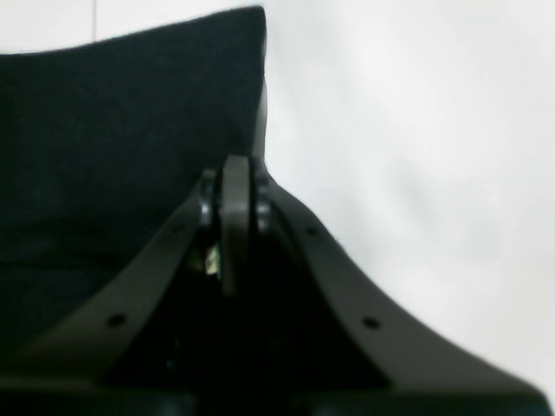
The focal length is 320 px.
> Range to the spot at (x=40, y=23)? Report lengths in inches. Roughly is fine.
7 inches
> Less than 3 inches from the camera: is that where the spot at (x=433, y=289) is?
nope
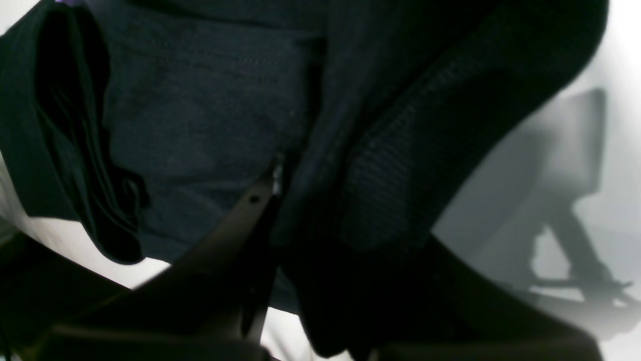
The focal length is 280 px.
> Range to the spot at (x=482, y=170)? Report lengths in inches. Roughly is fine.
4 inches
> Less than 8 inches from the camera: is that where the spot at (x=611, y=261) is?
yep
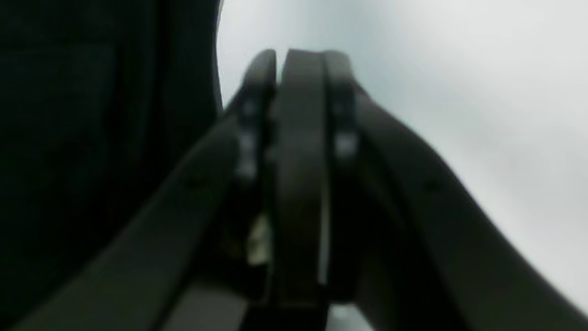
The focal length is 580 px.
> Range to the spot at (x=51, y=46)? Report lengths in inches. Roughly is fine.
8 inches
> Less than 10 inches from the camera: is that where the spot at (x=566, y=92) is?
yep
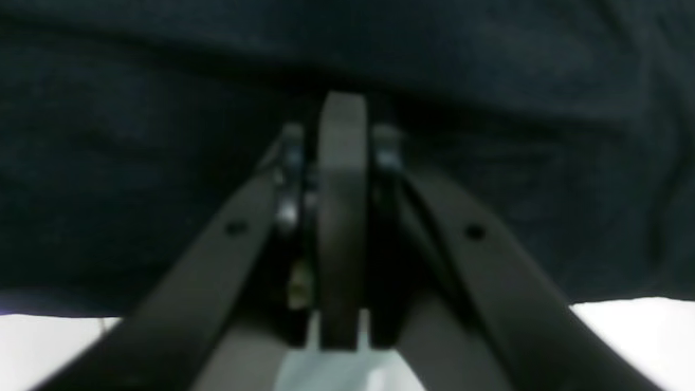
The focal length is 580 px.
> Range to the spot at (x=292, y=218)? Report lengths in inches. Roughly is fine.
4 inches
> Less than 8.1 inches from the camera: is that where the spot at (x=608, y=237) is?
yep
